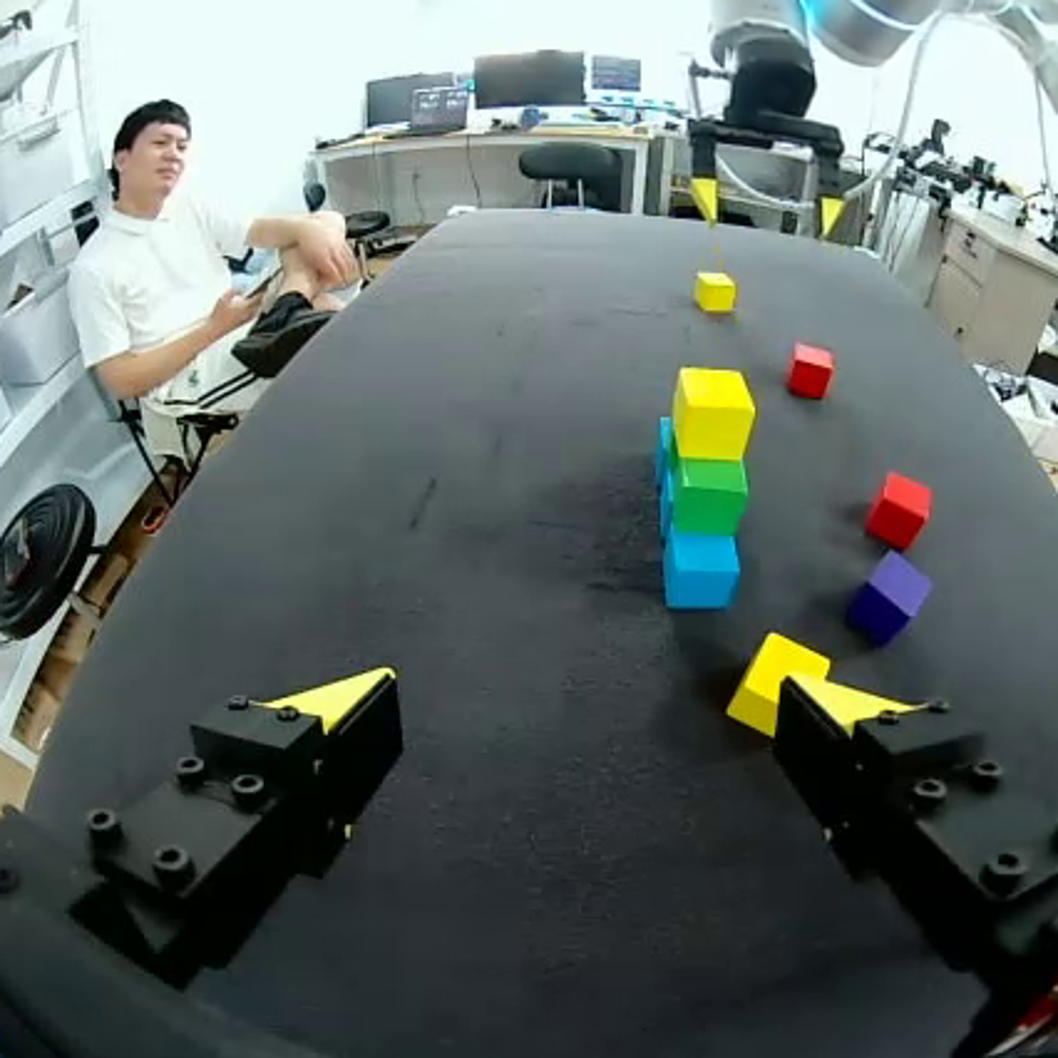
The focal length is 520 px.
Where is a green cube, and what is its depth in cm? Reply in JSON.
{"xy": [706, 488], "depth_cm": 22.3}
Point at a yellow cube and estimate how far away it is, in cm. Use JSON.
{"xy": [714, 408], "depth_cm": 21.7}
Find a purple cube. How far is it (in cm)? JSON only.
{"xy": [895, 594], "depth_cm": 21.8}
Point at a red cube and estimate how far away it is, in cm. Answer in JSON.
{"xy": [900, 512], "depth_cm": 26.4}
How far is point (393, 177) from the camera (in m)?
2.574
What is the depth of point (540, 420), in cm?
35.0
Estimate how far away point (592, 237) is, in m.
0.638
